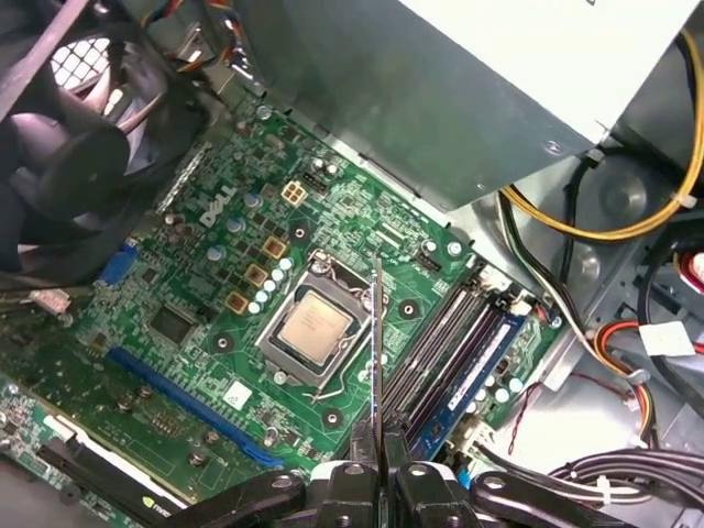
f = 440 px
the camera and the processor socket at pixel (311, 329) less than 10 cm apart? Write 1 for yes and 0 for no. 0
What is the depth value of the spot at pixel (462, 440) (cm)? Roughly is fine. around 23 cm
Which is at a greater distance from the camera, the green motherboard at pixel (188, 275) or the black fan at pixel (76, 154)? the green motherboard
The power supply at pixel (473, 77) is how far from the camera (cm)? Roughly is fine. around 12 cm
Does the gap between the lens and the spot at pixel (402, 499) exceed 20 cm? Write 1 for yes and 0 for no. 0
